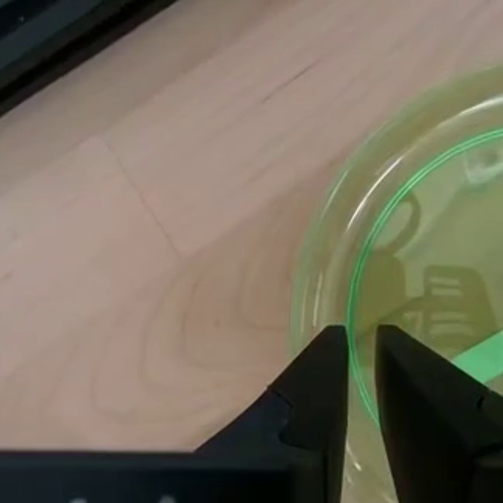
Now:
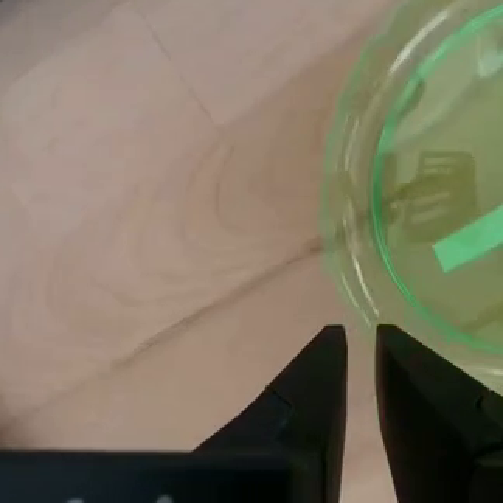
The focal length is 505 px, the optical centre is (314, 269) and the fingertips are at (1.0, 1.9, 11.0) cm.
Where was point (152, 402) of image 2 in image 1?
out of view
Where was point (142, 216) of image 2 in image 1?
[100, 349]
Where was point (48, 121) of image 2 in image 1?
[7, 252]
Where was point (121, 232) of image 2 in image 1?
[77, 365]
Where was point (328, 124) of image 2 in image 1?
[299, 252]
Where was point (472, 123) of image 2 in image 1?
[455, 244]
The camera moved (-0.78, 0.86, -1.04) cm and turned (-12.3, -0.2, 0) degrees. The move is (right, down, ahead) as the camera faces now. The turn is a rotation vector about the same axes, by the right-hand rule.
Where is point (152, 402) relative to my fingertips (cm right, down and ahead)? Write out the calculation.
Same point in image 1: out of view, so can't triangulate
Depth ≈ 18.0 cm
Right of the camera = (x - centre x) · depth / focal length = (152 - 314) · 18.0 / 505 = -5.8 cm
Down from the camera = (y - centre y) · depth / focal length = (402 - 269) · 18.0 / 505 = 4.7 cm
From the fingertips = (right, down, depth) - fingertips = (-5.8, 4.7, 18.0) - (1.0, 1.9, 11.0) = (-6.8, 2.8, 7.0) cm
Would the fingertips close on that exact spot? no
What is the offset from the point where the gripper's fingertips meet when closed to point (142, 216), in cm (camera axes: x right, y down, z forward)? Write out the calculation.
Same point in image 1: (100, 349)
Lens distortion: small
Without the rotation = (100, 349) rotated by (12.3, 0.2, 0) degrees = (104, 240)
Shift in x = 104 - 142 = -38 px
Pixels from centre = 104 - 314 = -210 px
Depth = (focal length · move right - pixels from centre · move ahead) / shift = (505 · (-0.78) - (-210) · (-1.04)) / (-38) = (-393.9 - 218.4) / (-38) = -612.3 / (-38) = 16.1 cm
Right of the camera = (x - centre x) · depth / focal length = (142 - 314) · 16.1 / 505 = -5.5 cm
Down from the camera = (y - centre y) · depth / focal length = (216 - 269) · 16.1 / 505 = -1.7 cm
From the fingertips = (right, down, depth) - fingertips = (-5.5, -1.7, 16.1) - (1.0, 1.9, 11.0) = (-6.5, -3.6, 5.1) cm
Would the fingertips close on that exact spot? no
